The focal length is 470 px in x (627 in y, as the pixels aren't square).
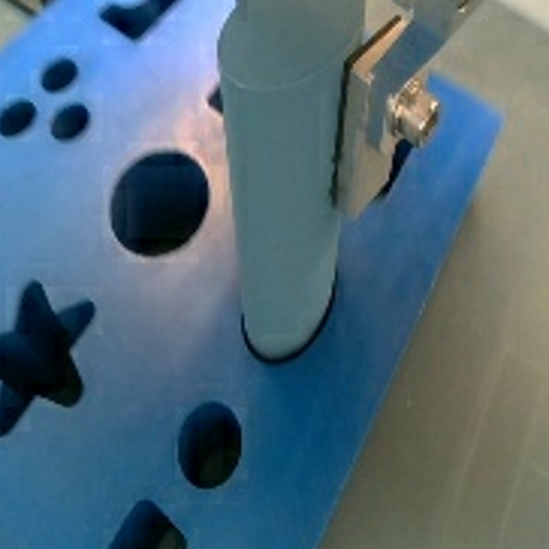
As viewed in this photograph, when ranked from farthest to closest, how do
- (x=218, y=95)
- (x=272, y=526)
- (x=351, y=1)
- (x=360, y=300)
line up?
1. (x=218, y=95)
2. (x=360, y=300)
3. (x=272, y=526)
4. (x=351, y=1)

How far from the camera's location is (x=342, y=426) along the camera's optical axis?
16.5cm

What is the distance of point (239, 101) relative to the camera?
0.110 metres

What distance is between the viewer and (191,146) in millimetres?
214

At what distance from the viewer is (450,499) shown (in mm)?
202

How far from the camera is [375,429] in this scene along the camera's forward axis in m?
0.214

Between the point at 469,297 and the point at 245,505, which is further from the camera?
the point at 469,297

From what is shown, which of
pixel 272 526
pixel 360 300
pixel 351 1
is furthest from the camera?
pixel 360 300

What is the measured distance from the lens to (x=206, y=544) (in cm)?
15.2

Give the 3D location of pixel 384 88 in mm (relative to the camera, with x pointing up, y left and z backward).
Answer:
(32, -25, -106)

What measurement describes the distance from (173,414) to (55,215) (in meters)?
0.086

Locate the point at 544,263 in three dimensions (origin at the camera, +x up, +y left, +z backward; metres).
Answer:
(0.004, -0.143, -0.244)

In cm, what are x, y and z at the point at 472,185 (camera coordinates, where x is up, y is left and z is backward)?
(2.9, -8.7, -20.3)

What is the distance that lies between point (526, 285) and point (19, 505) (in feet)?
0.767

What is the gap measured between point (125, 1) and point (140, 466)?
188 mm

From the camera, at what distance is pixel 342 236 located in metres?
0.194

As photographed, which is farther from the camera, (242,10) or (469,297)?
(469,297)

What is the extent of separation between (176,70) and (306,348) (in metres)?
0.127

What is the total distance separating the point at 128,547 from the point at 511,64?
302mm

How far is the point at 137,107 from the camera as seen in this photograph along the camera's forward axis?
0.224 metres

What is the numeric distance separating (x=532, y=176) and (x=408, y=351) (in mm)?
116

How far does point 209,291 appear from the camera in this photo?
18.6 cm

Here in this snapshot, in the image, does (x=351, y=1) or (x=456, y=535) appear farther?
(x=456, y=535)
